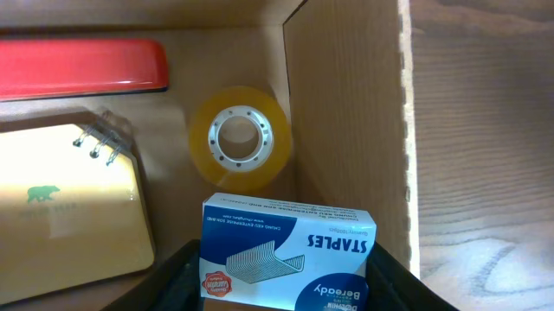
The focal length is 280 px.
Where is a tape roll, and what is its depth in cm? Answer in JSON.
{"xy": [241, 174], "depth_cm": 15.3}
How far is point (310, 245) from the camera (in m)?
0.08
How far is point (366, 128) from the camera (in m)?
0.10
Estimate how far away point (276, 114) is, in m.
0.15
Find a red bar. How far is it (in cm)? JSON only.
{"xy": [50, 68], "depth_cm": 10.7}
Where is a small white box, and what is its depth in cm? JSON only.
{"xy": [286, 250], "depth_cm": 8.3}
